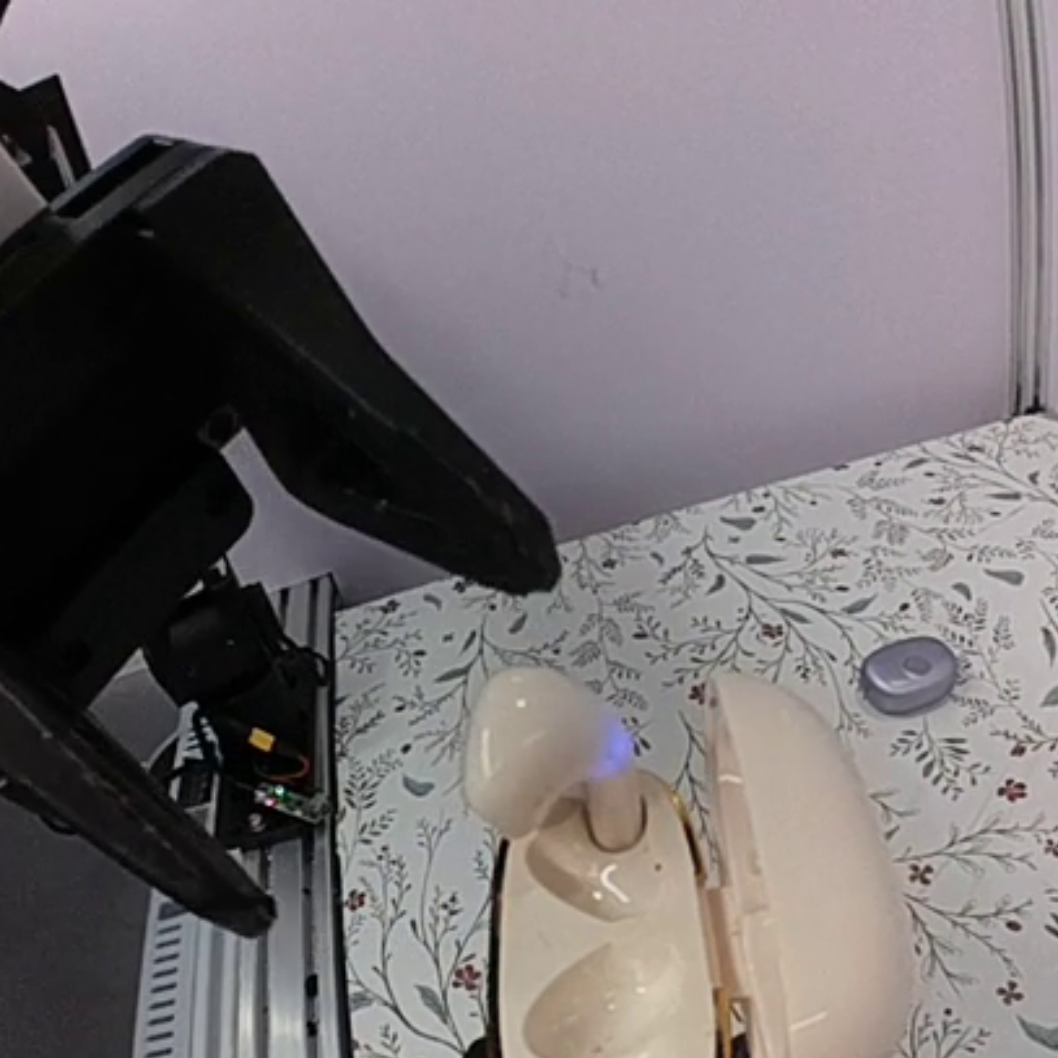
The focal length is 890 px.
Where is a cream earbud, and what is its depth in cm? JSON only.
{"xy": [544, 742], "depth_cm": 9.0}
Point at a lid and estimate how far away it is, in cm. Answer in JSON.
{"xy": [812, 921], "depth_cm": 6.9}
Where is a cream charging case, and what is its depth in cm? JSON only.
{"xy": [632, 968], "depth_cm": 8.3}
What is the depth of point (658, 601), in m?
0.661
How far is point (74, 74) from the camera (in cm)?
49.5
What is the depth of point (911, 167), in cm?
70.1
